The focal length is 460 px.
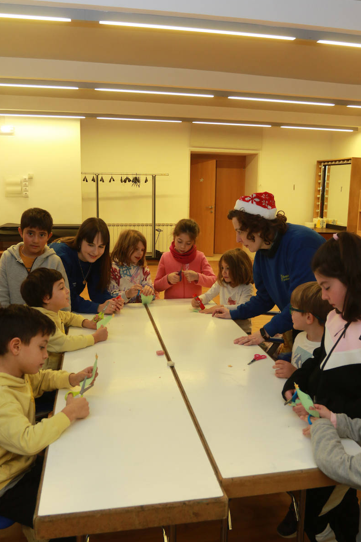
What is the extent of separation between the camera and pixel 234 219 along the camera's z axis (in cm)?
245

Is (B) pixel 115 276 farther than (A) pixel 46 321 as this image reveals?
Yes

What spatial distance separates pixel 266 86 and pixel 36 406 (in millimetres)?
5475

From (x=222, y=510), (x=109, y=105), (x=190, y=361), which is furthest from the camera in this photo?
(x=109, y=105)

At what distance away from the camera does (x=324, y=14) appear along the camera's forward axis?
12.5ft

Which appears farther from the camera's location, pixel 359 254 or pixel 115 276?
pixel 115 276

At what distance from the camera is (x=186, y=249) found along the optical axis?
3457 millimetres

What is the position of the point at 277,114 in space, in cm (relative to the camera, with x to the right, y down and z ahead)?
(179, -288, 856)

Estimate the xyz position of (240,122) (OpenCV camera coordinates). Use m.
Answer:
(1.16, -2.84, 8.94)

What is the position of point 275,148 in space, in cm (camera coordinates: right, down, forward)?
(205, -263, 1001)

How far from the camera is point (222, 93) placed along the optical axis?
248 inches

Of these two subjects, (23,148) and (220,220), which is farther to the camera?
(220,220)

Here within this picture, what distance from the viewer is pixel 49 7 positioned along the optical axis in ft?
11.7

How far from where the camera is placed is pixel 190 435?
146 cm

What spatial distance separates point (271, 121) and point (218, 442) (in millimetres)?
7936

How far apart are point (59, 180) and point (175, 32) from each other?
4513mm

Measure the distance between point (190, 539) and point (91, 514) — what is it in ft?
3.50

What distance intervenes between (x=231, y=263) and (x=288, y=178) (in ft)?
24.6

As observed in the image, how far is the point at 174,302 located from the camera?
10.8 feet

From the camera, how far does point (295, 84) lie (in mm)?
6440

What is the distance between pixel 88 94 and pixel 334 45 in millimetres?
4176

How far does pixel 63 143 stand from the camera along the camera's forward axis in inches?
332

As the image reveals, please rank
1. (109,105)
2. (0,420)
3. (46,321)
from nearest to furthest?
(0,420) → (46,321) → (109,105)
